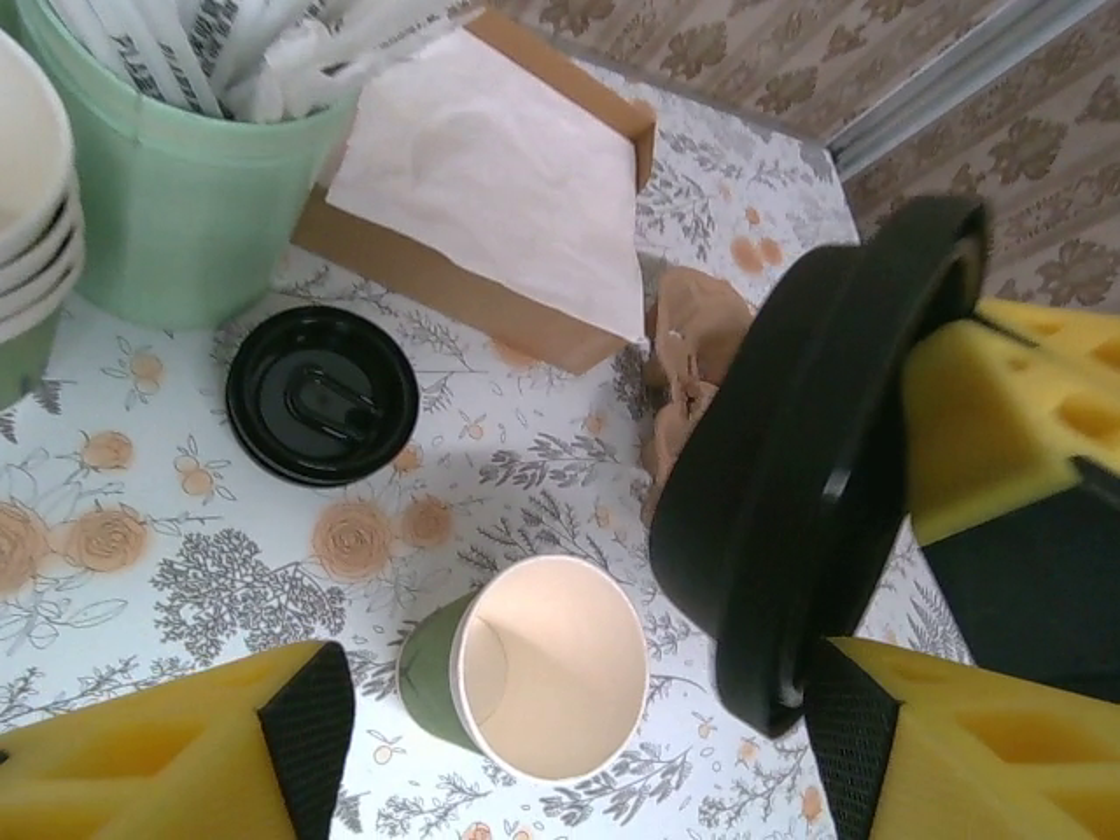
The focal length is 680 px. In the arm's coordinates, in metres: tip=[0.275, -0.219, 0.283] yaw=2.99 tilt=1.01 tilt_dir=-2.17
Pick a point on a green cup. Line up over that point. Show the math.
Green cup: at (534, 672)
Where the gripper would land: (232, 710)
Offset right in the picture ≈ 0.137 m
Offset up in the picture ≈ 0.018 m
Picture right, in the arm's axes = (cos(yaw), sin(yaw)) = (cos(2.99), sin(2.99)) = (-0.989, 0.151)
Picture up, in the arm's axes = (-sin(yaw), cos(yaw)) = (-0.151, -0.989)
Move = offset right × picture right + offset up × picture up = 0.137 × (-0.989, 0.151) + 0.018 × (-0.151, -0.989) = (-0.138, 0.003) m
Target = tip + move = (0.275, -0.219) + (-0.138, 0.003) = (0.137, -0.216) m
Distance to move = √((-0.138)² + 0.003²) = 0.138 m
Lined up before moving (within 0.02 m)? 0.138 ≥ 0.02, so no
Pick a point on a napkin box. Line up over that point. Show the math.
Napkin box: at (492, 195)
Where the gripper would land: (232, 710)
Offset right in the picture ≈ 0.088 m
Offset up in the picture ≈ 0.290 m
Picture right, in the arm's axes = (cos(yaw), sin(yaw)) = (cos(2.99), sin(2.99)) = (-0.989, 0.151)
Picture up, in the arm's axes = (-sin(yaw), cos(yaw)) = (-0.151, -0.989)
Move = offset right × picture right + offset up × picture up = 0.088 × (-0.989, 0.151) + 0.290 × (-0.151, -0.989) = (-0.131, -0.274) m
Target = tip + move = (0.275, -0.219) + (-0.131, -0.274) = (0.144, -0.493) m
Distance to move = √((-0.131)² + (-0.274)²) = 0.304 m
Lined up before moving (within 0.02 m)? 0.304 ≥ 0.02, so no
